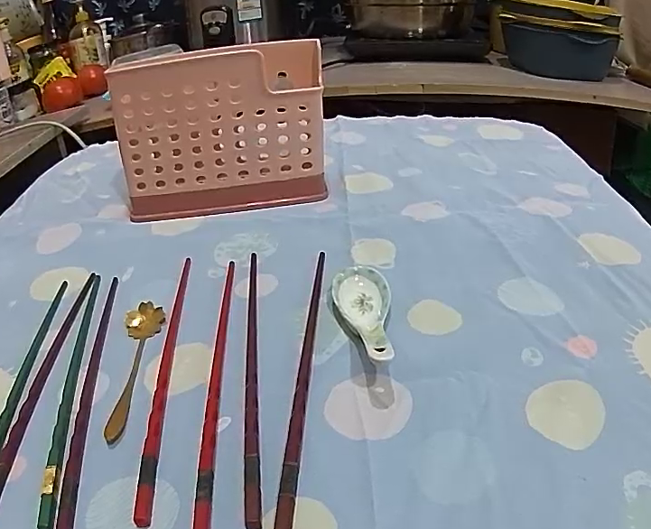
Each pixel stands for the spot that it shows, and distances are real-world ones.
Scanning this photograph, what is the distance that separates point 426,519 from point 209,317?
0.668ft

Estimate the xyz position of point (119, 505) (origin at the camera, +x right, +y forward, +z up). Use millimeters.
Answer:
(-102, 239, -111)

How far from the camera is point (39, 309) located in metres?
0.40

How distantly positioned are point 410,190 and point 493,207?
8.1 cm

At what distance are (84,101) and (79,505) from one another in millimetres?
1064

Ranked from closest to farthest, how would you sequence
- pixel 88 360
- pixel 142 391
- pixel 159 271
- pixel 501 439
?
pixel 501 439, pixel 142 391, pixel 88 360, pixel 159 271

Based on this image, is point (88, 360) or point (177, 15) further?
point (177, 15)

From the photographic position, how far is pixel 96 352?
1.134ft

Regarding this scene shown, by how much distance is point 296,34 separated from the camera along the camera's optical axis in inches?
47.64

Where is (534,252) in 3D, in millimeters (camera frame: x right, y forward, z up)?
(159, 412, 14)

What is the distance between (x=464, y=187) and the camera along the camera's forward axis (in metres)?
0.53

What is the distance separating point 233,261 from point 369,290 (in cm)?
11.5

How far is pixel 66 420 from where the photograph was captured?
29.0 centimetres

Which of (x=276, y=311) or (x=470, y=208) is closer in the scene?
(x=276, y=311)

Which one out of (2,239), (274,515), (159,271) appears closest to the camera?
(274,515)

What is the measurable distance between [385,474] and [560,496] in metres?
0.08

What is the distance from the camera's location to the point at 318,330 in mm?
344

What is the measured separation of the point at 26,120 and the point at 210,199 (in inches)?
30.59

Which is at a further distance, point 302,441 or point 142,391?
point 142,391

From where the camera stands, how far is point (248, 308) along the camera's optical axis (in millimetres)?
367

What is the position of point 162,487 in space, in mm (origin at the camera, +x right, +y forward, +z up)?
(-80, 246, -104)

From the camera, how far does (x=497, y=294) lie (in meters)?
0.36

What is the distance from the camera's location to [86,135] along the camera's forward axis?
92.1 centimetres
